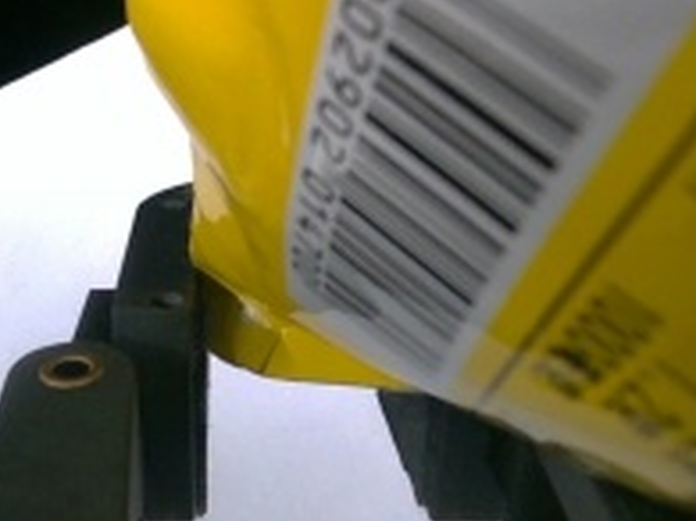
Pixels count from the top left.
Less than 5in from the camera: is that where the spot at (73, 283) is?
No.
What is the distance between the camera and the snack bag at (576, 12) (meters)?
Roughly 0.042m from the viewpoint.
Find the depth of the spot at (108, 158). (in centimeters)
About 30.6cm.
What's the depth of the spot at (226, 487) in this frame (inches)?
Its depth is about 8.8in.
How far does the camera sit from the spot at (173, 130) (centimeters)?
About 31.1cm from the camera.
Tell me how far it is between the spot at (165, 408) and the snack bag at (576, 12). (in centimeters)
About 5.5cm, straight-line.
